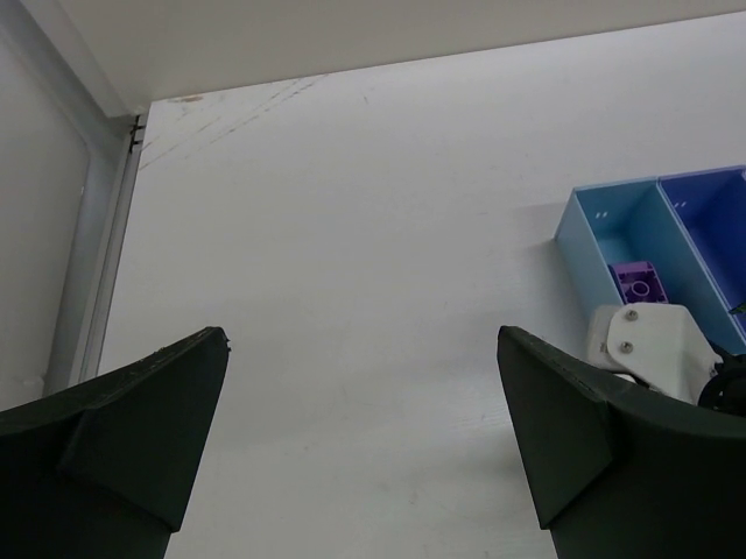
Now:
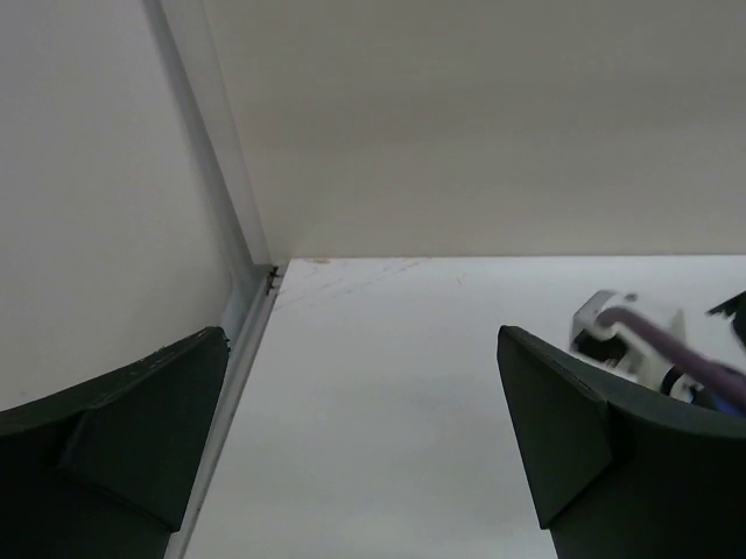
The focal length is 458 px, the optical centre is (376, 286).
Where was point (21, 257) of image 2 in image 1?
out of view
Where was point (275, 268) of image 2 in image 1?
[136, 118]
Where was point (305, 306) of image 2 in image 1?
[179, 159]
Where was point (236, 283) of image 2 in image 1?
[91, 147]
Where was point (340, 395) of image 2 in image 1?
[238, 257]
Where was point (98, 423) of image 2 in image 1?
on the gripper
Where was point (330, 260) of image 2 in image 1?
[202, 96]
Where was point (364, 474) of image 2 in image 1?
[278, 342]
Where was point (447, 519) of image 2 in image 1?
[379, 373]
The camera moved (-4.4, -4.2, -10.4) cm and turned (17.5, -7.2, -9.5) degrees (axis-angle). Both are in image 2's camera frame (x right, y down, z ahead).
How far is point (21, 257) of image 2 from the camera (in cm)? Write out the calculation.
Match in image 1: out of view, so can't triangulate
Depth ≈ 37.2 cm
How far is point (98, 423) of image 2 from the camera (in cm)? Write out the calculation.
Match in image 1: it moves with the camera, so can't triangulate
Depth ≈ 8.3 cm
